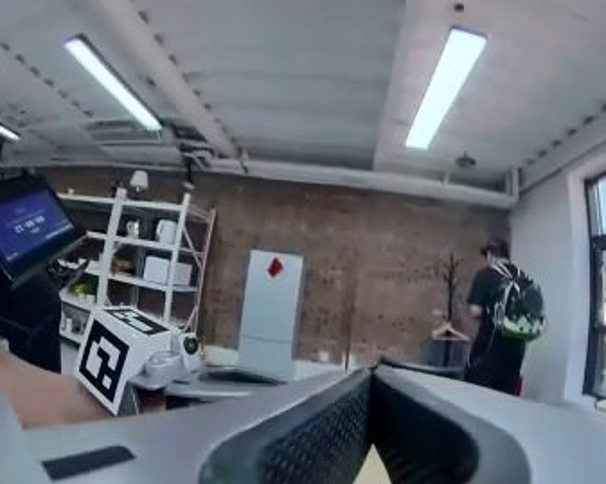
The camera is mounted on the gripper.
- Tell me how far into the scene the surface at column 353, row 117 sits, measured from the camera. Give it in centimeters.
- About 243 cm.
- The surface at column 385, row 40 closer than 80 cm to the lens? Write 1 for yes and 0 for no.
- 0
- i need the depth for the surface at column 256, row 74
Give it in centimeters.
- About 214 cm.
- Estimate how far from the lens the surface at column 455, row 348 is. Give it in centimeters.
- About 249 cm.
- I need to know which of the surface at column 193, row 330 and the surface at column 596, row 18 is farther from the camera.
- The surface at column 193, row 330.
